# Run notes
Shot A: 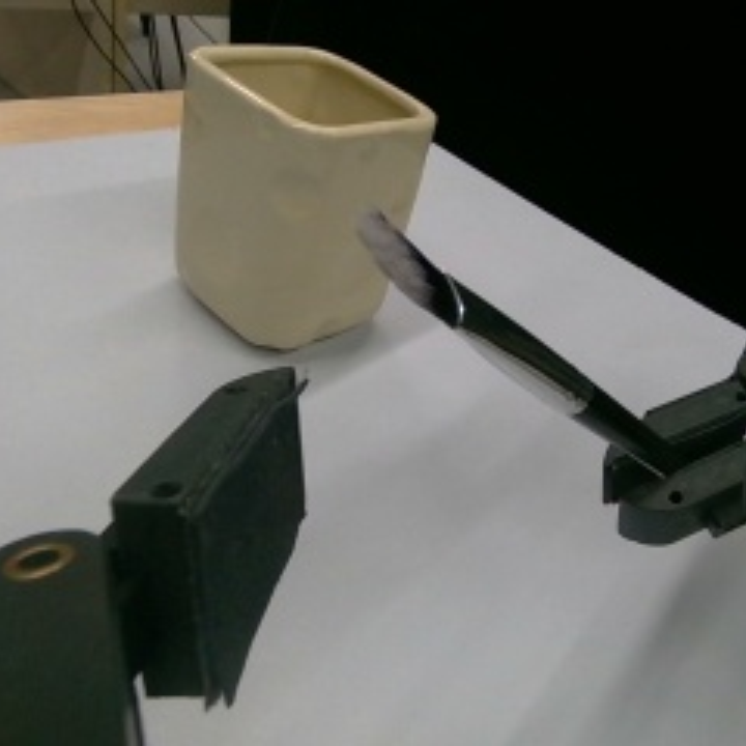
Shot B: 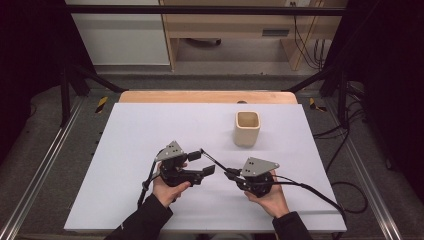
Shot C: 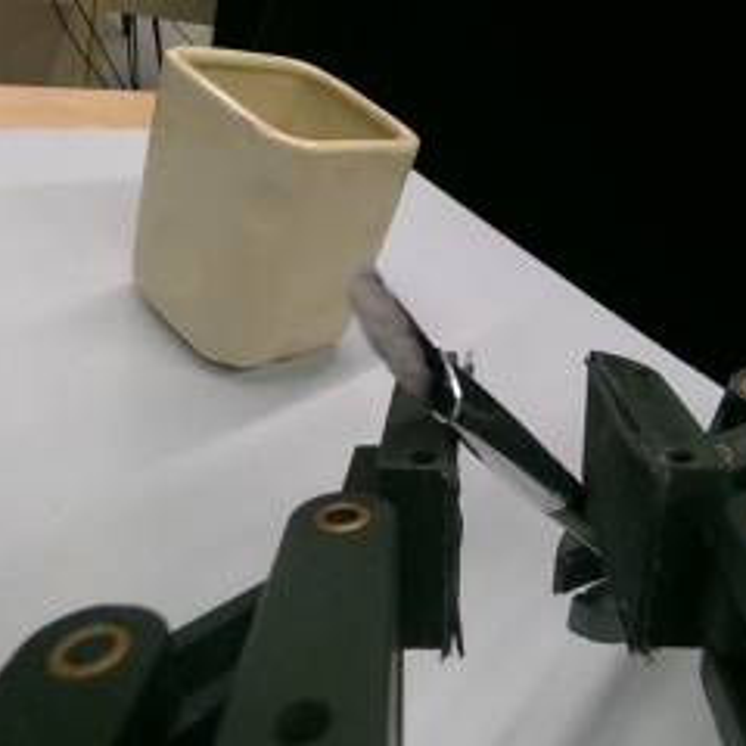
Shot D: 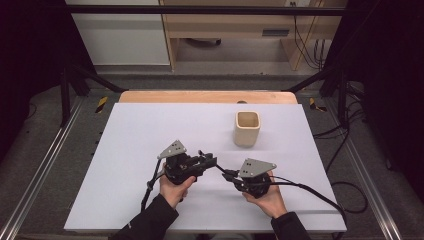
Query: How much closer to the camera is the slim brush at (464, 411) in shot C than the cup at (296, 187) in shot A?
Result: 155mm
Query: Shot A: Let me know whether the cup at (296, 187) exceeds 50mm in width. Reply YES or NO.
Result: YES
